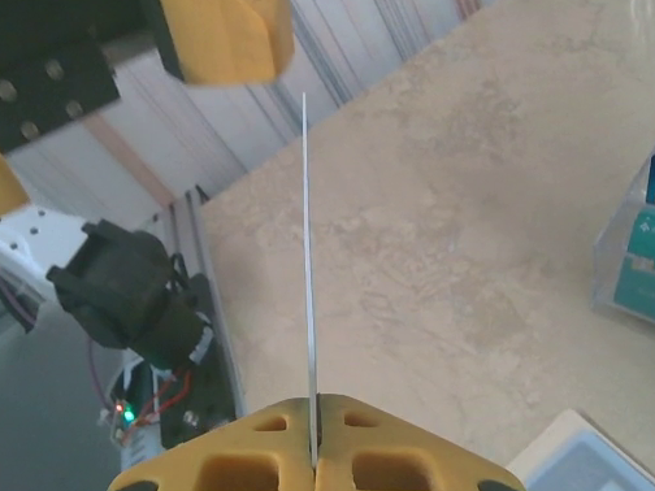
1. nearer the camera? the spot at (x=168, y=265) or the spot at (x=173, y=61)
the spot at (x=173, y=61)
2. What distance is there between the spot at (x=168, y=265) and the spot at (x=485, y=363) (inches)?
roughly 10.5 inches
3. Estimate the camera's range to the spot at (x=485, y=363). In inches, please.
roughly 13.5 inches
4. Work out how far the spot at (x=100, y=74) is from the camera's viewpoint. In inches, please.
roughly 6.7 inches
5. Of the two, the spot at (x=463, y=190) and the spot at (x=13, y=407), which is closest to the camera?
the spot at (x=463, y=190)
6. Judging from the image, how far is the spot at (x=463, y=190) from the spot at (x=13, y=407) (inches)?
roughly 22.6 inches
